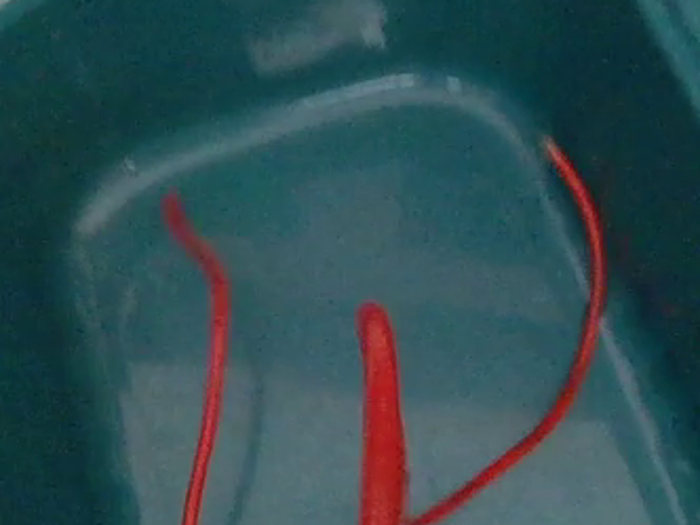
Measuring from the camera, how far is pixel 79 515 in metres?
0.18

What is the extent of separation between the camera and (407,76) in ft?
0.79

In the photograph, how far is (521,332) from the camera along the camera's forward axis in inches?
8.55

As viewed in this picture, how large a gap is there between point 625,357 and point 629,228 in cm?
3.3

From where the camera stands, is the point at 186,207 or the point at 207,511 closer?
the point at 207,511

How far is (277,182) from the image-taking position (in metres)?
0.23

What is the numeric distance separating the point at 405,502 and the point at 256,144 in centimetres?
10.7

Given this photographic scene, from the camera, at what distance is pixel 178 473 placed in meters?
0.21

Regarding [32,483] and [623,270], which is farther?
[623,270]

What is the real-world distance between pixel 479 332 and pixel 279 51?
91 millimetres

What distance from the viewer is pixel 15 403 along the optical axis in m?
0.17

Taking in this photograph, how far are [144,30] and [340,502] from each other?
12.3 centimetres

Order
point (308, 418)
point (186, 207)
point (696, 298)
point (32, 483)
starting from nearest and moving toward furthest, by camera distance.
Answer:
1. point (32, 483)
2. point (696, 298)
3. point (308, 418)
4. point (186, 207)

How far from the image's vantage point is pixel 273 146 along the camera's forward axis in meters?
0.24

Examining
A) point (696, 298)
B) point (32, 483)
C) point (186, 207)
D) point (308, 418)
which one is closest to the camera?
point (32, 483)

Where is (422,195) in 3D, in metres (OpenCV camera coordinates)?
(0.020, -0.018, 0.232)

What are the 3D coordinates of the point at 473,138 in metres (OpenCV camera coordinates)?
(0.035, -0.035, 0.237)

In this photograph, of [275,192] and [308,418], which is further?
[275,192]

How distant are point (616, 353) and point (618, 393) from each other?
11mm

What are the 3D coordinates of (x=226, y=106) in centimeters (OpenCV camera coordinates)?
(-3.4, -4.2, 23.1)

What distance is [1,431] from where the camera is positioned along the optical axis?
16.3 cm

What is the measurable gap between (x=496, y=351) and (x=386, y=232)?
0.144ft

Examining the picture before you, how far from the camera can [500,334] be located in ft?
0.71
